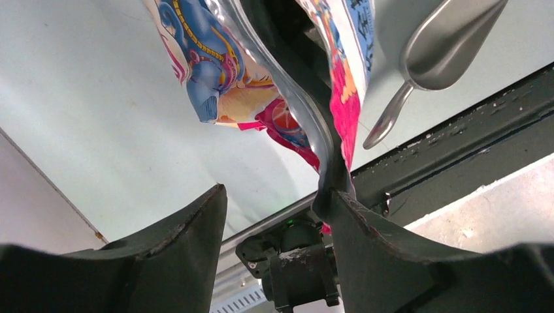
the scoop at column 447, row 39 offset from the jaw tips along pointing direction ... 25.2 cm
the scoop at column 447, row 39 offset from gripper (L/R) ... right by 21.3 cm
